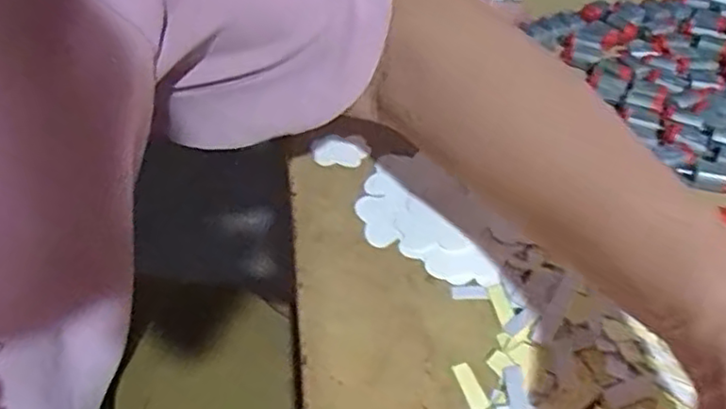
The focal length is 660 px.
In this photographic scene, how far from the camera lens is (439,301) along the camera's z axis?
1.299ft

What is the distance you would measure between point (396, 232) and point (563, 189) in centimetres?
17.2

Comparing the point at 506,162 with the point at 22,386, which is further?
the point at 22,386

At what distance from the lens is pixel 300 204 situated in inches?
17.49

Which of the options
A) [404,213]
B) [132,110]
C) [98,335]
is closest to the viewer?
[132,110]

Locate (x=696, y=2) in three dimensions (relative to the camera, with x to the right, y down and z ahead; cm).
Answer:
(31.3, -19.0, 62.2)

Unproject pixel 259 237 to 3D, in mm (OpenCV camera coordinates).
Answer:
(-222, 70, 1425)

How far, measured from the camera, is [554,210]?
279 mm

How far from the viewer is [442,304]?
0.39 m

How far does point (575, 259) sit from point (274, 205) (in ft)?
3.91

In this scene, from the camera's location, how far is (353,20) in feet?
1.03

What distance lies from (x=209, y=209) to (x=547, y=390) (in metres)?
1.17

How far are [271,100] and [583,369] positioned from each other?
0.22 meters

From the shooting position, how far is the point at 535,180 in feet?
0.93

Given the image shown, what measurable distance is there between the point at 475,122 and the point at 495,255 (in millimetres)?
136

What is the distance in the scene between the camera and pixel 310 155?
47.5cm

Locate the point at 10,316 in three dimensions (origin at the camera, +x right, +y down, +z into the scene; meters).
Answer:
(-0.163, 0.052, 0.305)

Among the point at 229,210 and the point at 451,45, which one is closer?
the point at 451,45

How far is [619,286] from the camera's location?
0.26 m

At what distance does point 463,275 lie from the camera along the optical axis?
15.95 inches

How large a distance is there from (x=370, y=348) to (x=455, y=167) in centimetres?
11.9

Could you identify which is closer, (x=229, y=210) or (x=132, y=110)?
(x=132, y=110)

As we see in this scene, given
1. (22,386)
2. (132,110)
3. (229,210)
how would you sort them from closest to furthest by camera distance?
(132,110) < (22,386) < (229,210)
